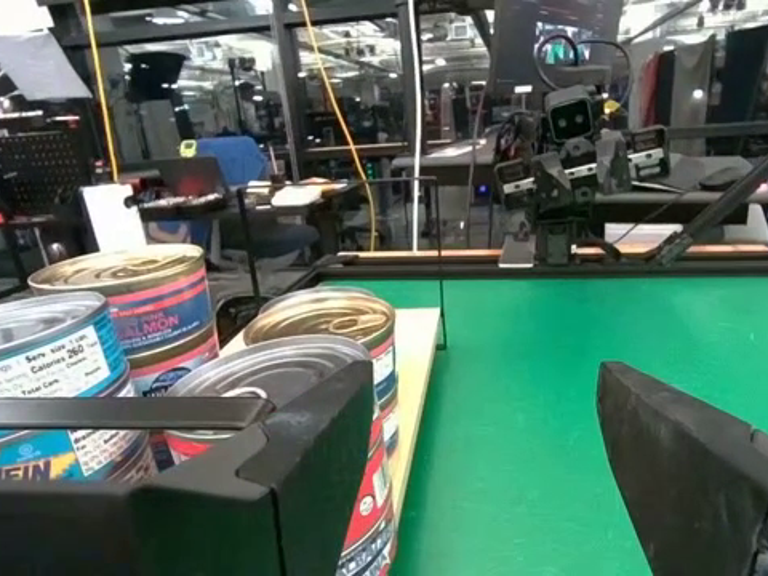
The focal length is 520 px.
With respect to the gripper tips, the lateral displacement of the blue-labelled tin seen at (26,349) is 16 centimeters to the left.
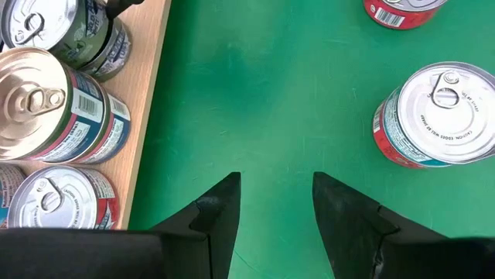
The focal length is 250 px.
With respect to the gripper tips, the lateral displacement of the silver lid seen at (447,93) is 15 centimeters to the right.
